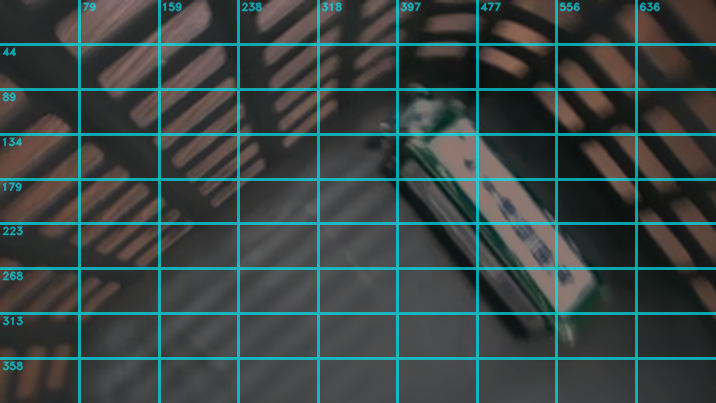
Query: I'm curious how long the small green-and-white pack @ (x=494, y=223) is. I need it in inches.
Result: 4.3 inches.
